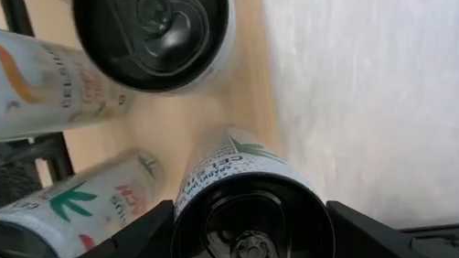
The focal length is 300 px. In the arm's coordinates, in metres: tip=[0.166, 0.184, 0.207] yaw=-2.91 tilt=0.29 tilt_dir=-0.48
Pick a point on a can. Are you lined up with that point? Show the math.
Can: pixel (250, 236)
Spot straight below the gripper: (251, 215)
Error right in the image ≈ 0.003 m
Error up in the image ≈ 0.000 m
Image right, in the arm's axes = (cos(yaw), sin(yaw)) = (cos(-2.91), sin(-2.91)) = (-0.973, -0.230)
Image up, in the arm's axes = (-sin(yaw), cos(yaw)) = (0.230, -0.973)
Move = error right × image right + error up × image up = 0.003 × (-0.973, -0.230) + 0.000 × (0.230, -0.973) = (-0.003, -0.001) m
New position = tip + move = (0.166, 0.184) + (-0.003, -0.001) = (0.163, 0.183) m
Length of the move = √((-0.003)² + (-0.001)²) = 0.003 m
Lined up (within 0.02 m)? 0.003 < 0.02, so yes
